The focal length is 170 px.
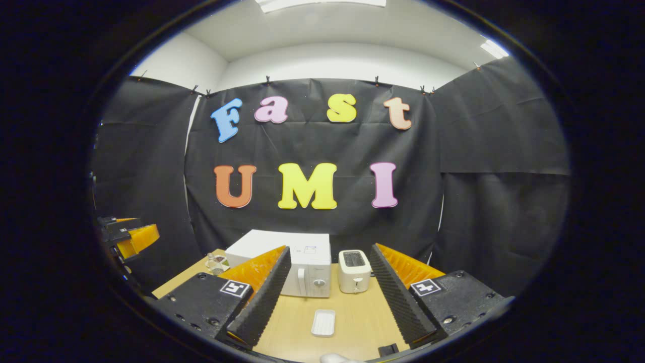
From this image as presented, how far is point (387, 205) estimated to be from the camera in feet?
3.181

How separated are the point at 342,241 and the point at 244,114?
1.175 meters

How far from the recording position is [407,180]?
96.7 centimetres

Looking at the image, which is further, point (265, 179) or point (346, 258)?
point (265, 179)

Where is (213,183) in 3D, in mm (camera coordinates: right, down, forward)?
(-762, -25, 924)

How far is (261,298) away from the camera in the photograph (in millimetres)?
62

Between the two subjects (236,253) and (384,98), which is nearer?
(236,253)

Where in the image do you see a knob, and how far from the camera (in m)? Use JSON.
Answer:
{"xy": [318, 283], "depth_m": 0.504}

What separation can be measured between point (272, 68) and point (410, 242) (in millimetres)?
1878

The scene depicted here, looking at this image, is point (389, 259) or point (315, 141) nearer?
point (389, 259)

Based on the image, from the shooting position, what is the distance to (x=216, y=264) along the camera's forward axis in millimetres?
485

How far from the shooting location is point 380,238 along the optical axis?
0.972 m

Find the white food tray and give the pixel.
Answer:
(323, 322)

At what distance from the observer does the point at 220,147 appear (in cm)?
92.0

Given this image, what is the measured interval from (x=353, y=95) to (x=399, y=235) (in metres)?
1.153

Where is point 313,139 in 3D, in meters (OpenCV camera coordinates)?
(-0.068, -0.339, 0.988)

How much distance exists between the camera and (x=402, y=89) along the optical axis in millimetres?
968

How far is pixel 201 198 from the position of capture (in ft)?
2.962

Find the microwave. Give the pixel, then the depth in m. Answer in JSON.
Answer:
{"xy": [311, 259], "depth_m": 0.528}

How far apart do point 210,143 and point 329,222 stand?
1040 mm

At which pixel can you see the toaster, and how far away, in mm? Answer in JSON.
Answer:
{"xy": [354, 271], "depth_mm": 562}
